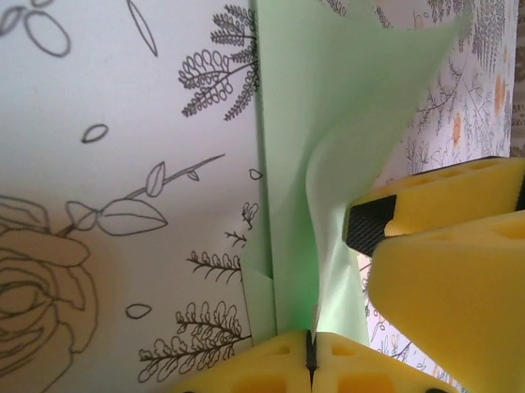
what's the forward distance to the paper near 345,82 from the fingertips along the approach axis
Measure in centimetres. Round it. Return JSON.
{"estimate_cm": 5}
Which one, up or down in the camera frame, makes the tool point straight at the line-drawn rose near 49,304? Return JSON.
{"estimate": "up"}
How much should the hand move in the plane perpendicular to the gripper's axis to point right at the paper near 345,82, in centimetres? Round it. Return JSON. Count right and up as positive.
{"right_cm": 1, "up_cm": 6}
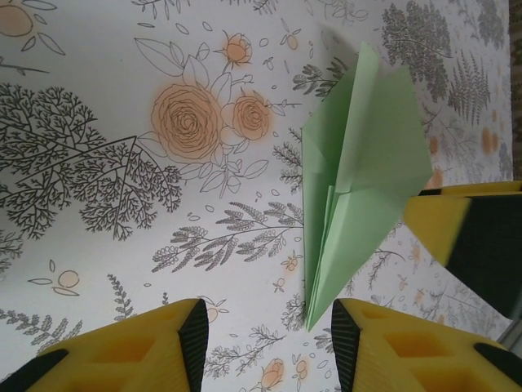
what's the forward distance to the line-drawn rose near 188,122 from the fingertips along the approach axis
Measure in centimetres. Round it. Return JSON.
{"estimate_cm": 10}
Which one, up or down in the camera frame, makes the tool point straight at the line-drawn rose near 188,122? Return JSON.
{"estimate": "up"}
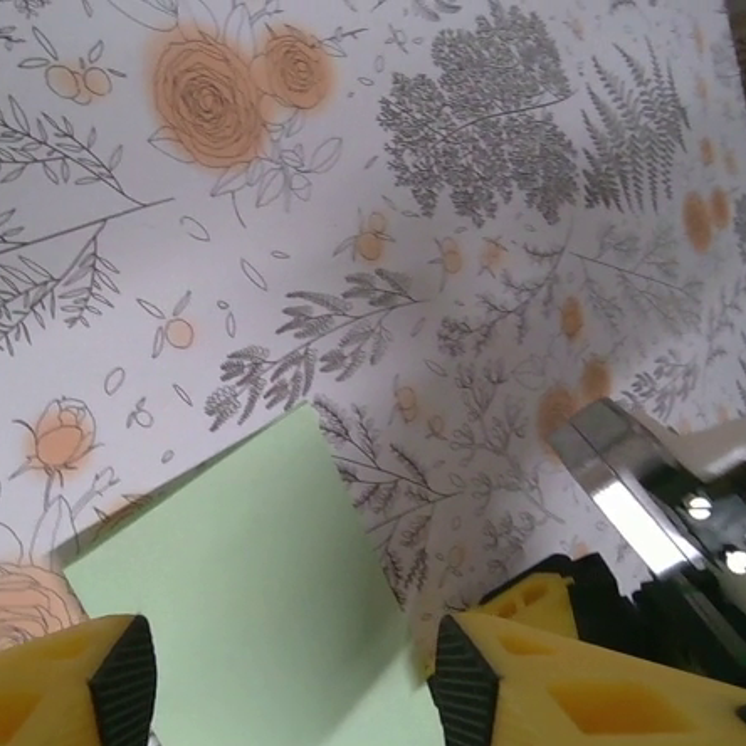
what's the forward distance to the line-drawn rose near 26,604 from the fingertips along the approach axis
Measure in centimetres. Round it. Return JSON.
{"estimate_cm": 6}
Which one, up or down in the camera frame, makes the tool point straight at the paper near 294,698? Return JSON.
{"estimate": "down"}
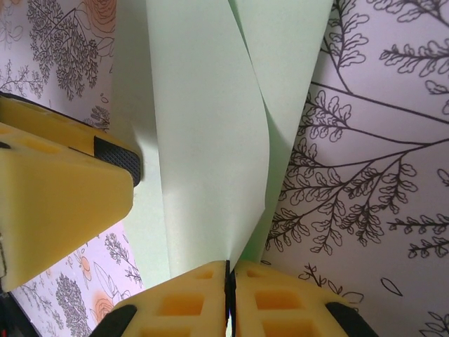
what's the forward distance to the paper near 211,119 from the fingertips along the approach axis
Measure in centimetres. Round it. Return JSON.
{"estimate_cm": 2}
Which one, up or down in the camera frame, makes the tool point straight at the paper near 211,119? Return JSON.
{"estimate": "up"}
